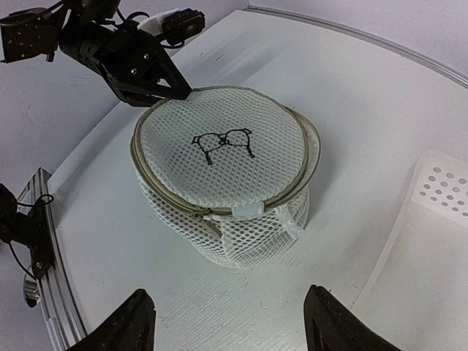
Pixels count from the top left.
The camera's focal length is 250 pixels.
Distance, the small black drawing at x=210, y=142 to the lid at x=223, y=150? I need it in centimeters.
The small black drawing at x=210, y=142 and the lid at x=223, y=150 sit about 1.5cm from each other.
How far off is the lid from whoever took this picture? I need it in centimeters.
Judging by eye, the lid is 21.2cm from the camera.
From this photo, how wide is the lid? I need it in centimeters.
Edge to edge, the lid spans 16.8cm.
